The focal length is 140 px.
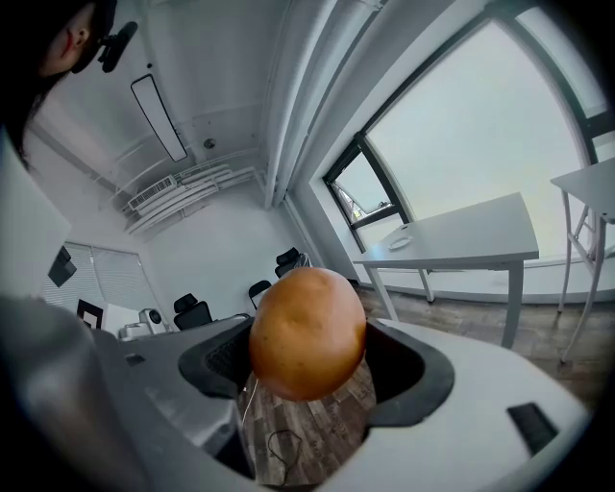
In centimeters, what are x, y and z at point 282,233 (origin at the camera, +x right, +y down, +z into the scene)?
(-54.3, -18.6, 286.0)

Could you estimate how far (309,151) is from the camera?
167.1 centimetres

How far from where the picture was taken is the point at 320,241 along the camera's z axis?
8.868ft

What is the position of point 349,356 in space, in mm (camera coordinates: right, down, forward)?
(19, 54, 58)

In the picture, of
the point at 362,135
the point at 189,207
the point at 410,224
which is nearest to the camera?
the point at 410,224

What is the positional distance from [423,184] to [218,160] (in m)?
3.110

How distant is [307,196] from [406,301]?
1.981 metres

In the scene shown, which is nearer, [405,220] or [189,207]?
[405,220]

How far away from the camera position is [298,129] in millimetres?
1142

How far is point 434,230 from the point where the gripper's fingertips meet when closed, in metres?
0.865

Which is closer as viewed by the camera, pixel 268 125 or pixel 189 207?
pixel 268 125

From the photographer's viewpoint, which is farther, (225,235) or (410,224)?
(225,235)

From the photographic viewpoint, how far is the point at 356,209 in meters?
2.189

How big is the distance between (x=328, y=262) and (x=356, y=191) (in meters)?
1.415

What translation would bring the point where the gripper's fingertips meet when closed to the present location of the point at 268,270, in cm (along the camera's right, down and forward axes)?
(-76.7, 46.5, 257.6)

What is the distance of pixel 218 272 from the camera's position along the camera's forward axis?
2425mm

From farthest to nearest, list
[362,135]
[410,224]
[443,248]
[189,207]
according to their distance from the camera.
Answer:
[189,207], [362,135], [410,224], [443,248]

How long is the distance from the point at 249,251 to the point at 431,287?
2.768 metres

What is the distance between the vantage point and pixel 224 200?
2.631 meters

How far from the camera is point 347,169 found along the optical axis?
183.5 cm

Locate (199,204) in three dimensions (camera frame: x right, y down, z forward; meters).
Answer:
(-2.221, -0.791, 2.482)

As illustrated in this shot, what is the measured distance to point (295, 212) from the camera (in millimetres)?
2559

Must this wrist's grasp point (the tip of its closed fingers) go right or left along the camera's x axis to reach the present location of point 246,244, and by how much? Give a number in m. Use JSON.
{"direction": "left", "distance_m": 1.188}

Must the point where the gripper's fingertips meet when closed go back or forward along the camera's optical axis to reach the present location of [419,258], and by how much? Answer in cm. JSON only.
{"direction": "forward", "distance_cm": 38.4}

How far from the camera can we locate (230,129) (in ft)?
6.172

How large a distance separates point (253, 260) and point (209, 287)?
0.994 meters

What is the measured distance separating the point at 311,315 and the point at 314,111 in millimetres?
1490
